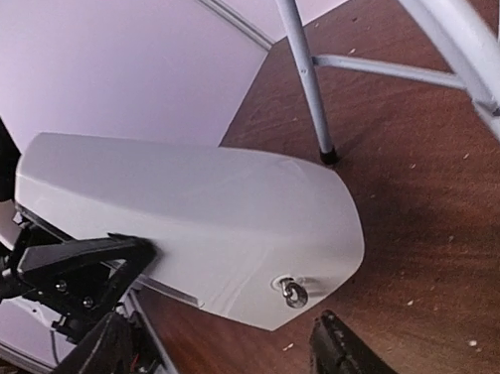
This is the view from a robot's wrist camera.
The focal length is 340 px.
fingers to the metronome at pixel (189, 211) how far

3 in

